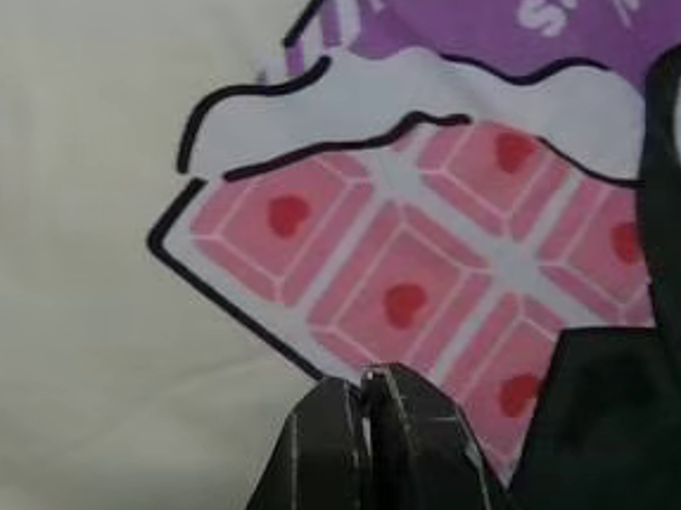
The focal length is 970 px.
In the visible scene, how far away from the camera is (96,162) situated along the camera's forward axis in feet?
0.61

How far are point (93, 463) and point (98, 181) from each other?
2.16 inches

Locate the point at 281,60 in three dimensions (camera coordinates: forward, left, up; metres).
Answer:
(0.195, 0.012, 0.038)

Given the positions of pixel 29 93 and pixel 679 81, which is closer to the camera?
pixel 29 93

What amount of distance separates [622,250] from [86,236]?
0.10 m

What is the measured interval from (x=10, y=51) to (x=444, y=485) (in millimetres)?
147

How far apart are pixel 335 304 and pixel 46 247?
0.06 metres

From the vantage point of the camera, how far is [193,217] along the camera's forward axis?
0.19 m

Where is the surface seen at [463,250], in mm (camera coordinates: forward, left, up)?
(190, -24, 0)

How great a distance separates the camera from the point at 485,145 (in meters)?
0.19

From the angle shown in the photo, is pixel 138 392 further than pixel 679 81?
No

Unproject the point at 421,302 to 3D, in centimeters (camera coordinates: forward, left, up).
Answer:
(18.8, -1.6, -1.0)

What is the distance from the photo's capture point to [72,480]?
0.19 m

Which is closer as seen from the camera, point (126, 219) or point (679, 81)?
point (126, 219)

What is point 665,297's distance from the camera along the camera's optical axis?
197mm

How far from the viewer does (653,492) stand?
0.20 metres

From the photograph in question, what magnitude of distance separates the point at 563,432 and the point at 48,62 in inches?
4.96

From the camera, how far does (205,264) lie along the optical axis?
18.5 cm

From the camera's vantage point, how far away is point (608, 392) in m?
0.20

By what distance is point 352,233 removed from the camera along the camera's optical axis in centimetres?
18.8

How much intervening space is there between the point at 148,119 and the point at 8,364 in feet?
0.18
